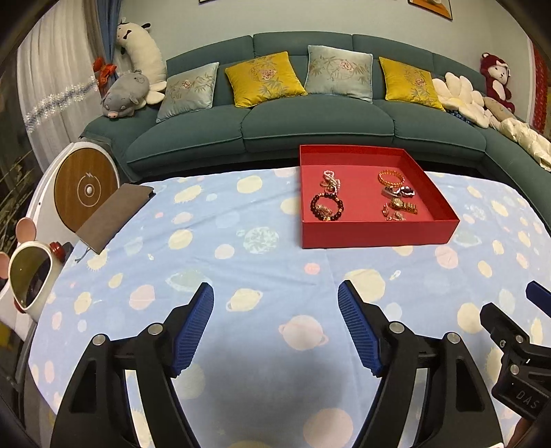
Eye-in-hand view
How far off is the teal sofa @ (310, 124) from whoever took this picture (m)? Answer in a sentence. Answer: Relative to the camera, the teal sofa @ (310, 124) sits at a depth of 0.825 meters.
Depth reading at the red tray @ (378, 234) (m)? Answer in a sentence. Answer: Relative to the camera, the red tray @ (378, 234) sits at a depth of 0.256 meters.
The brown pouch @ (114, 214) and the gold watch @ (403, 205): distance (m)? Answer in a sentence. Answer: Going straight from the brown pouch @ (114, 214) to the gold watch @ (403, 205) covers 0.592 meters.
